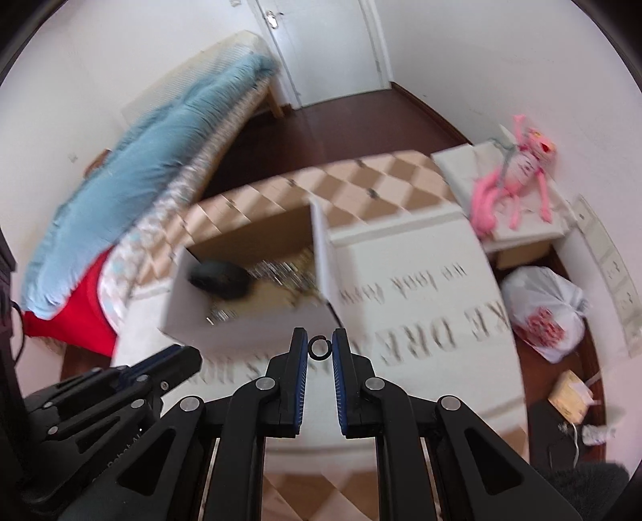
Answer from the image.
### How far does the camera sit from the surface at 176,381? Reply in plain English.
The surface at 176,381 is at a depth of 11.6 cm.

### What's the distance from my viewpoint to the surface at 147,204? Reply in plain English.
From the viewpoint of this photo, the surface at 147,204 is 51.6 cm away.

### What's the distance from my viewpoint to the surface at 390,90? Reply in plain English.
The estimated depth of the surface at 390,90 from the camera is 175.3 cm.

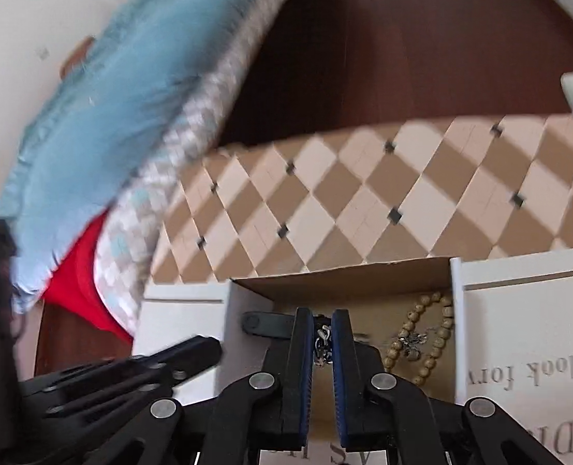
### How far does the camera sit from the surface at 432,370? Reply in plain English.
The surface at 432,370 is at a depth of 21.5 cm.

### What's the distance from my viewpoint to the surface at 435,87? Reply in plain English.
From the viewpoint of this photo, the surface at 435,87 is 89.0 cm away.

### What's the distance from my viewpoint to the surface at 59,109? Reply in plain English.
The estimated depth of the surface at 59,109 from the camera is 81.5 cm.

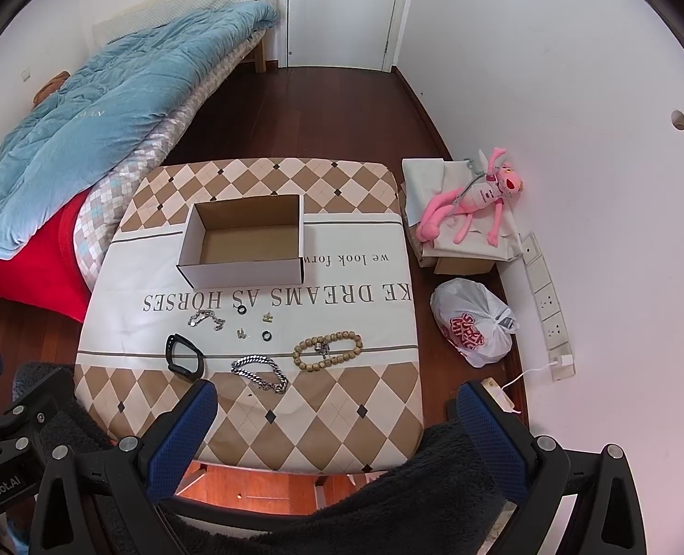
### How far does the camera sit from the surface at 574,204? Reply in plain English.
The surface at 574,204 is at a depth of 55.1 cm.

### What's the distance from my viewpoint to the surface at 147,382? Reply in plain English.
From the viewpoint of this photo, the surface at 147,382 is 32.8 cm away.

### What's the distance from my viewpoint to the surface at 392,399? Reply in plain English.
The estimated depth of the surface at 392,399 from the camera is 35.9 cm.

